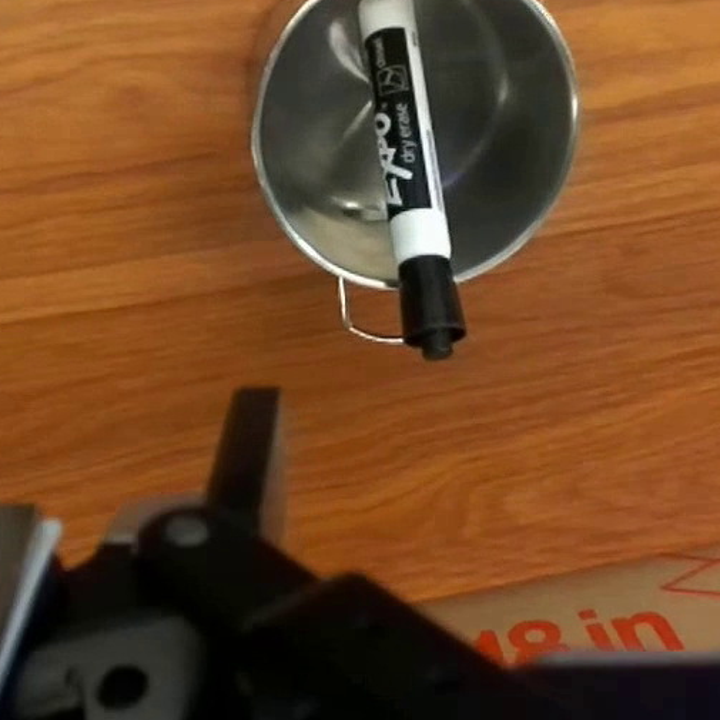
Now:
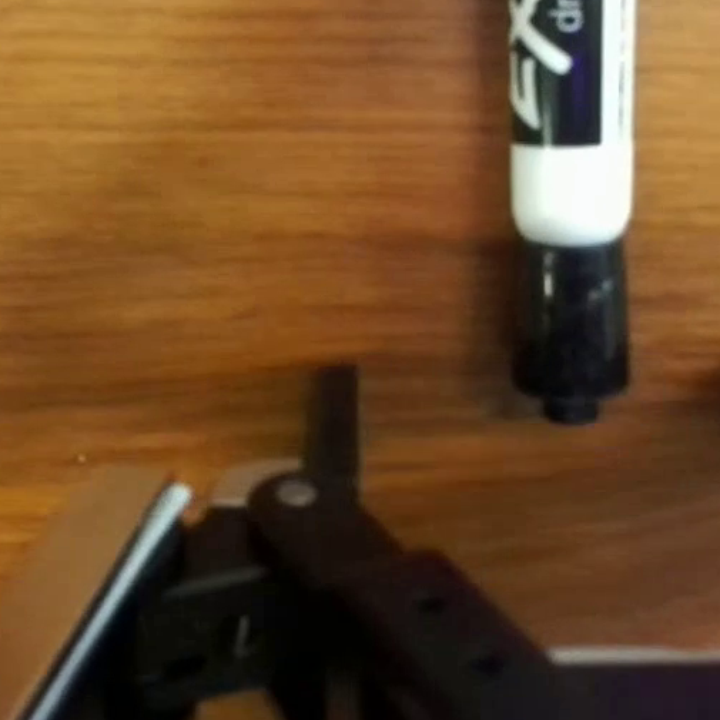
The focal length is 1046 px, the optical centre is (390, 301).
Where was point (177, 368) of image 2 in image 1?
[618, 379]
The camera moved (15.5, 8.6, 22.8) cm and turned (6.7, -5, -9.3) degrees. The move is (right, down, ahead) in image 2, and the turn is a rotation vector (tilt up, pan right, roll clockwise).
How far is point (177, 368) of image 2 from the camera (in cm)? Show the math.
Same point in image 1: (618, 379)
Lens distortion: small
Corrected for the turn = (618, 379) rotated by (-6.7, 5, 9.3) degrees = (694, 552)
Shift in x = 694 - 177 = 517 px
Pixels from centre = 694 - 390 = 304 px
Depth = (focal length × move right - pixels from centre × move ahead) / shift = (1046 × 15.5 - 304 × 22.8) / 517 = (16213 - 6931.2) / 517 = 9281.8 / 517 = 18.0 cm
